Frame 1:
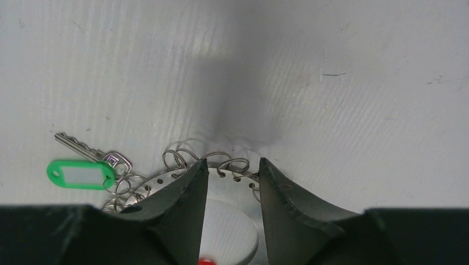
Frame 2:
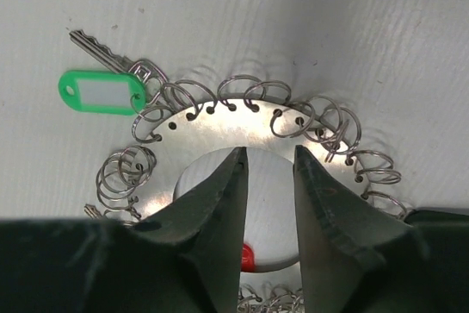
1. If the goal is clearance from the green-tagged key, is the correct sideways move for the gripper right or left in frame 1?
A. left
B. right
B. right
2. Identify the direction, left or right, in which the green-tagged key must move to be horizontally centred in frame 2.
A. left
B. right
B. right
